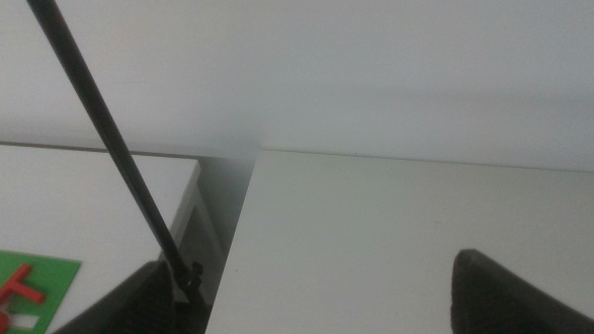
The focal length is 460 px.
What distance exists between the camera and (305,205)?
2.208 feet

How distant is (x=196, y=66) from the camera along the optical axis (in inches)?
25.29

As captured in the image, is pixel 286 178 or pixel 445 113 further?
pixel 286 178

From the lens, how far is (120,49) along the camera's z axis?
0.642 meters

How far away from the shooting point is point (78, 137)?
2.664ft

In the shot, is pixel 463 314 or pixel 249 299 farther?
pixel 249 299

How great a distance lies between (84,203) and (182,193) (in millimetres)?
146

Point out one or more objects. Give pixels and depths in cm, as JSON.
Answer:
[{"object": "green mat", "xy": [62, 275], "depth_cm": 61.7}, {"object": "thin black rod", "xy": [111, 142], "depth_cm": 43.2}]

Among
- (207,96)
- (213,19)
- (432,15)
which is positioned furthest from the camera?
(207,96)

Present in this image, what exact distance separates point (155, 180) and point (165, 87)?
154 mm

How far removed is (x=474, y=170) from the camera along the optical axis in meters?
0.688

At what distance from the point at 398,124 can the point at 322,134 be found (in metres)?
0.115

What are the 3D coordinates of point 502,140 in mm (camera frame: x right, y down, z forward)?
(292, -38, 653)

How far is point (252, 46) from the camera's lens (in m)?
0.601

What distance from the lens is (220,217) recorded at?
92.6 cm

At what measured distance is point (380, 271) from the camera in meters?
0.590

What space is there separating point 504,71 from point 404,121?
14.6 centimetres

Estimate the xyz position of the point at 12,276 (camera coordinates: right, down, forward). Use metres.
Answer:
(-0.374, 0.145, 0.608)
